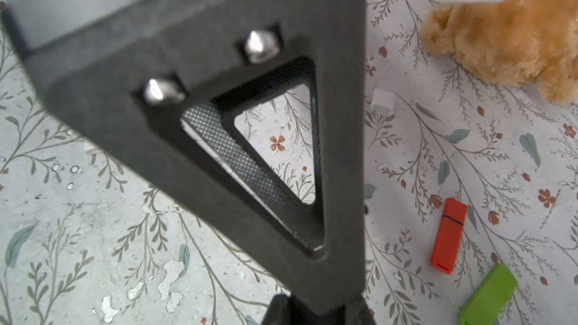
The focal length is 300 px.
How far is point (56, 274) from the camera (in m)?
0.195
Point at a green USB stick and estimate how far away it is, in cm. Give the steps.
Location: (484, 305)
Edges: (475, 291), (500, 311)
Size in the image = √((500 - 475)² + (311 - 291)²) = 32 px
Real size ≈ 2.3 cm
Distance = focal length · real size / size in the image = 300 · 2.3 / 32 = 21.6 cm
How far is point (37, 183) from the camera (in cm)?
21.1
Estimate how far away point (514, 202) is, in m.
0.267
